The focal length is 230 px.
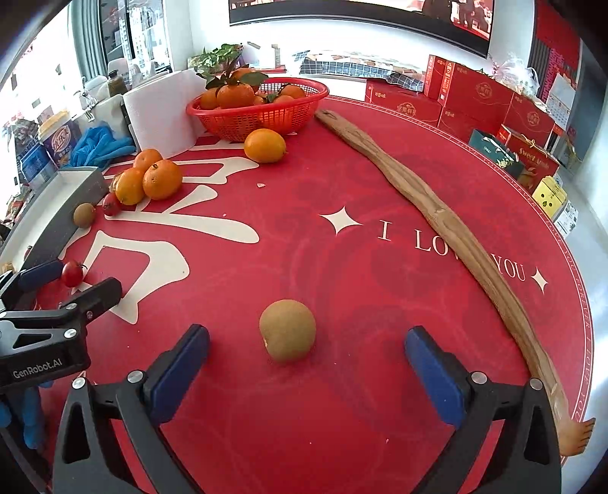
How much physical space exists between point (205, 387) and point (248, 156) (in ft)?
0.612

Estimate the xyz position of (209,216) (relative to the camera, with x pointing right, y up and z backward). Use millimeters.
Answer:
(-73, 33, -164)

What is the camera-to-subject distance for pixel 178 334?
0.111 m

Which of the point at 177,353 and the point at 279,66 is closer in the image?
the point at 177,353

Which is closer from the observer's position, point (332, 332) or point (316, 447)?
point (316, 447)

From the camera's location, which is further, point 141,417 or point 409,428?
point 409,428

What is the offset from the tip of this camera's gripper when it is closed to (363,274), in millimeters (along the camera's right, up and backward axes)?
(33, 28, -6)

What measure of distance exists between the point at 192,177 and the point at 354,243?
16.2cm

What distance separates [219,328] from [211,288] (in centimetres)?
2.6

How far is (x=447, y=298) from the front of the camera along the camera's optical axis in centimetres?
12.5

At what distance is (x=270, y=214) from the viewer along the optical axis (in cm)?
16.4

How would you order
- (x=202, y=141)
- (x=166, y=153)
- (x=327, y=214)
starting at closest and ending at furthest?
(x=327, y=214) < (x=166, y=153) < (x=202, y=141)

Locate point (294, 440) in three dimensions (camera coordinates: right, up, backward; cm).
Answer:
(-0.5, -8.1, -8.3)

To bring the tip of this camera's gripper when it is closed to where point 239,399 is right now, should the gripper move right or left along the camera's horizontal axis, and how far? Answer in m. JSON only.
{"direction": "left", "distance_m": 0.033}

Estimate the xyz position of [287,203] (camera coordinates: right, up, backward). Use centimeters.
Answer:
(-1.4, 4.2, -17.0)

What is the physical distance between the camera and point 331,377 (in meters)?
0.102

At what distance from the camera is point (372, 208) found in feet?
0.554

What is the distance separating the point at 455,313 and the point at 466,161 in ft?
0.755

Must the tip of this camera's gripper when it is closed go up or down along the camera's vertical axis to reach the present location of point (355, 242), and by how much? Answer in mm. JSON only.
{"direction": "up", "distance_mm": 48}

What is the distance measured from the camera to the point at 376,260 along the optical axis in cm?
14.1

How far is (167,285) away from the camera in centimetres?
12.9

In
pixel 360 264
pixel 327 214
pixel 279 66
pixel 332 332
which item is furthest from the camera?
pixel 279 66

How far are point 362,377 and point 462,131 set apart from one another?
1410 mm

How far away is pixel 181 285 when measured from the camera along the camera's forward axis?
13.0cm

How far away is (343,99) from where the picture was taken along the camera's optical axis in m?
0.340

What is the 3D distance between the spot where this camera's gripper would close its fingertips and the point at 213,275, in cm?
6.3

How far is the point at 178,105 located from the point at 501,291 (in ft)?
1.114
